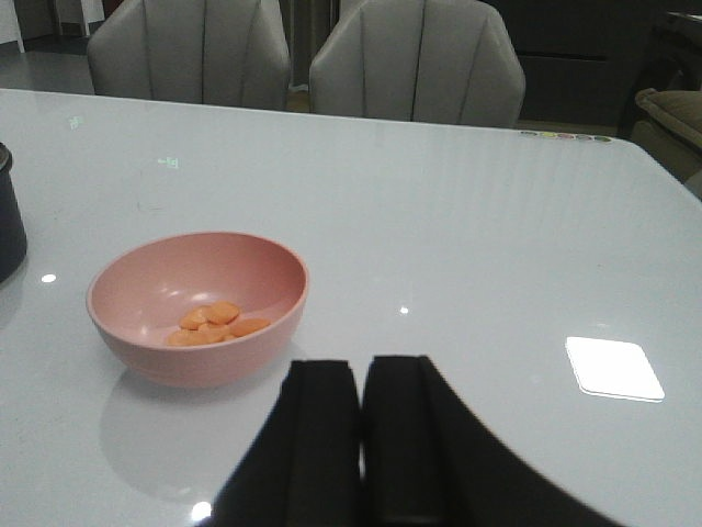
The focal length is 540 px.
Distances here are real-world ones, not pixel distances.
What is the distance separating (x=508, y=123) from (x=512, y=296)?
821 millimetres

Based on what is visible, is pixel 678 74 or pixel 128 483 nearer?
pixel 128 483

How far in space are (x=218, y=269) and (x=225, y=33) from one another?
1.096 meters

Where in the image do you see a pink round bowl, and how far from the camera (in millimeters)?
(197, 304), 392 millimeters

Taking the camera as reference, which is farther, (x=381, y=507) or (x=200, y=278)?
(x=200, y=278)

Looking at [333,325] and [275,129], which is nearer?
[333,325]

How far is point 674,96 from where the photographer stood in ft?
4.784

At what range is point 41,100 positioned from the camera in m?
0.876

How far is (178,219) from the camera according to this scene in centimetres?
54.4

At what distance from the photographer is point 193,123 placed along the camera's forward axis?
32.28 inches

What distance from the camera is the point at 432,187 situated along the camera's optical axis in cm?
64.9

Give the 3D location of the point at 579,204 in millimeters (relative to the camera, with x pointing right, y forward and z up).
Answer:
(267, 625, 53)

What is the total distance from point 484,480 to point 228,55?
139.4 centimetres

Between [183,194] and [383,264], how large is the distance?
9.80 inches

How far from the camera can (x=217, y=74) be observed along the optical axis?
136.0 centimetres

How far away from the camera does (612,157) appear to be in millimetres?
772

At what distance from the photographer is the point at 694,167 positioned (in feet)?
4.268

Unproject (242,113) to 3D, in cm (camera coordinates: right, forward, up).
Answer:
(-17.0, 87.9, 22.3)
